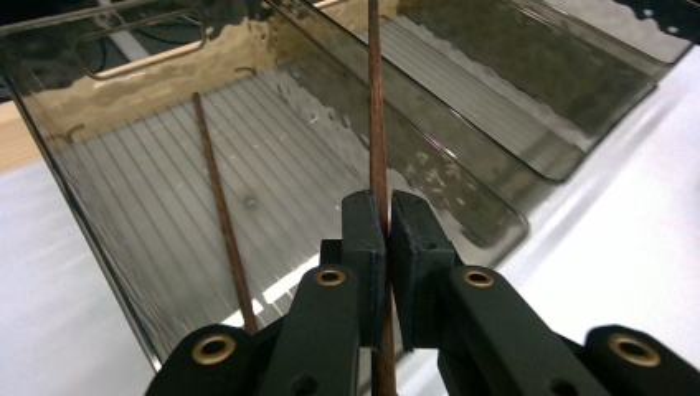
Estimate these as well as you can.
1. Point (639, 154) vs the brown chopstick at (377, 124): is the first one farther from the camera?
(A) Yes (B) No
(A) Yes
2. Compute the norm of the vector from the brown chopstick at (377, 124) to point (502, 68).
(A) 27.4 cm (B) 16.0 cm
(A) 27.4 cm
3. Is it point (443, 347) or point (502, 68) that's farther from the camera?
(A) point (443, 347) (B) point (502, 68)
(B) point (502, 68)
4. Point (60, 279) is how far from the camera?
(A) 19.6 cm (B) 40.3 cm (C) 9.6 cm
(A) 19.6 cm
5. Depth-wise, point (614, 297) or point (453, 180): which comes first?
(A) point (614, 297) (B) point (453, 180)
(B) point (453, 180)
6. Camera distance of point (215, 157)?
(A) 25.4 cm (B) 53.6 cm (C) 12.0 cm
(A) 25.4 cm
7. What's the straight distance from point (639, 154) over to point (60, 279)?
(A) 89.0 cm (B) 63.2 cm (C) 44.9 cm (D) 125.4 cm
(C) 44.9 cm
